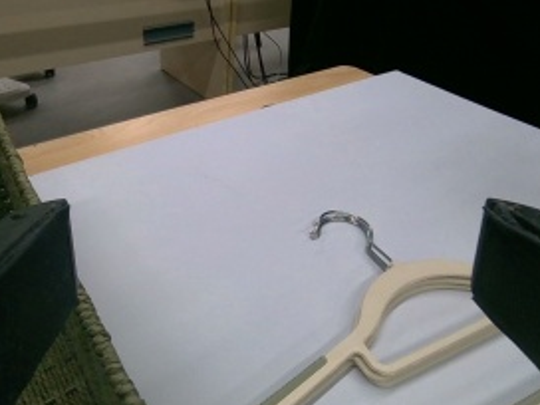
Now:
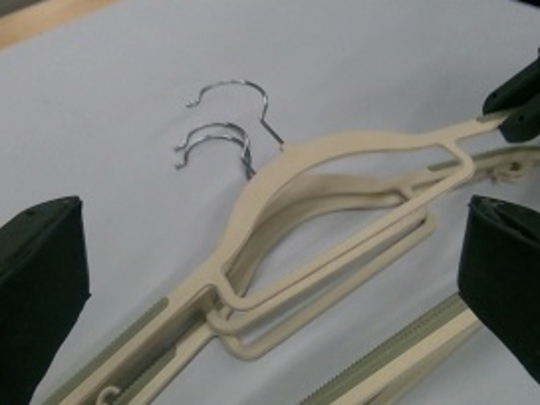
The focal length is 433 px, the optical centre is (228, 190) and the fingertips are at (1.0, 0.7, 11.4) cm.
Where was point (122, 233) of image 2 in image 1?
[274, 284]
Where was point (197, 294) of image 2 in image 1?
[347, 357]
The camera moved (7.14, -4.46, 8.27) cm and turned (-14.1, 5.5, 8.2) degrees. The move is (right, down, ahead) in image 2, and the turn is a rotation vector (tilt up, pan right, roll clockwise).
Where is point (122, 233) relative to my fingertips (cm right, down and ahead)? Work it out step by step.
In image 1: (274, 284)
Lens distortion: small
With the camera's turn undone = (274, 284) rotated by (14.1, -5.5, -8.2) degrees = (237, 172)
Disparity in x = 237 - 122 = 115 px
Pixels from centre = 237 - 228 = 9 px
Depth = (focal length × move right - pixels from centre × move ahead) / disparity = (433 × 7.14 - 9 × 8.27) / 115 = (3091.62 - 74.43) / 115 = 3017.19 / 115 = 26.2 cm
Right of the camera = (x - centre x) × depth / focal length = (122 - 228) × 26.2 / 433 = -6.4 cm
Down from the camera = (y - centre y) × depth / focal length = (233 - 190) × 26.2 / 433 = 2.6 cm
Offset = (right, down, depth) - fingertips = (-6.4, 2.6, 26.2) - (1.0, 0.7, 11.4) = (-7.4, 1.9, 14.8) cm
If I closed now, would that point be between the fingertips? no
